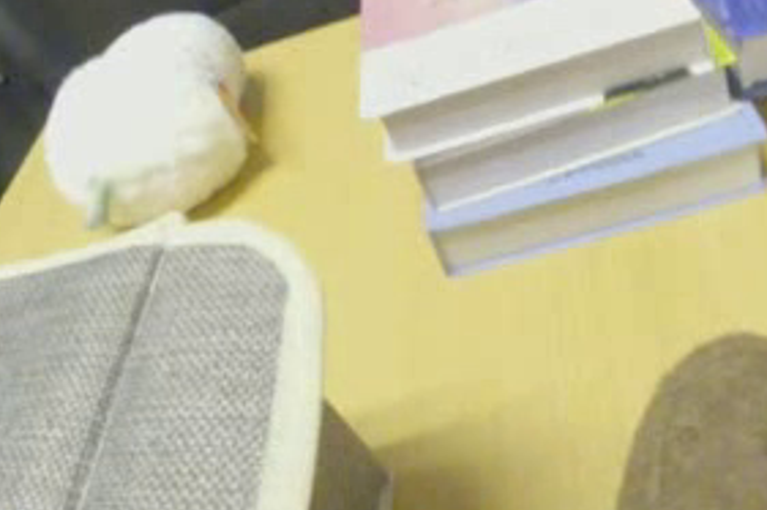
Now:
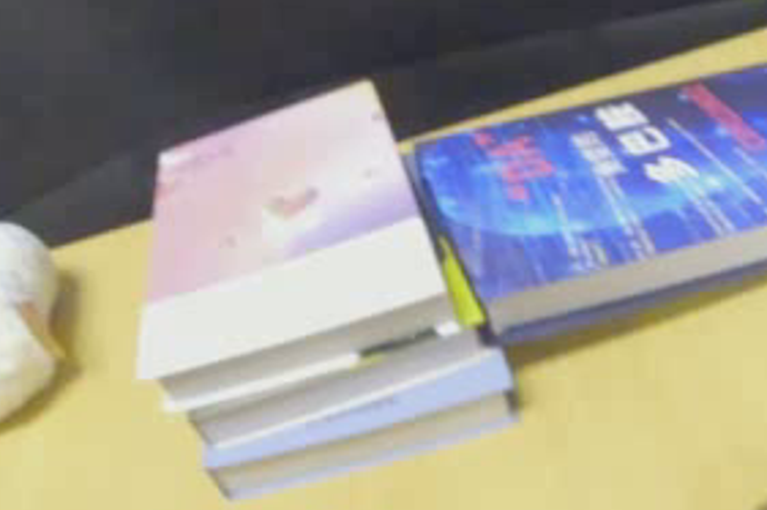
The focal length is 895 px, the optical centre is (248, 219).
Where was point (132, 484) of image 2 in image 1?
[339, 264]
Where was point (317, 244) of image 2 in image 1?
out of view
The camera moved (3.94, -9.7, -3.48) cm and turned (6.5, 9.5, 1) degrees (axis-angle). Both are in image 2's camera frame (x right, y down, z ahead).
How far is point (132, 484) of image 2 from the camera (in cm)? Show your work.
Match in image 1: (339, 264)
Lens distortion: too large to triangulate
Estimated depth ~ 50.2 cm
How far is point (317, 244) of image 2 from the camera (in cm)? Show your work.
Match in image 1: out of view, so can't triangulate
Estimated depth ~ 46.9 cm
